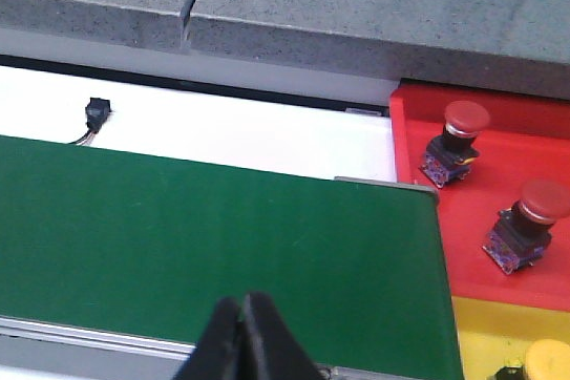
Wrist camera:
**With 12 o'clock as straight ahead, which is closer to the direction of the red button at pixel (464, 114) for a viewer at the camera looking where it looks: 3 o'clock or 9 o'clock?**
3 o'clock

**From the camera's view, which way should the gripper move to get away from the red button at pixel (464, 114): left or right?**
Left

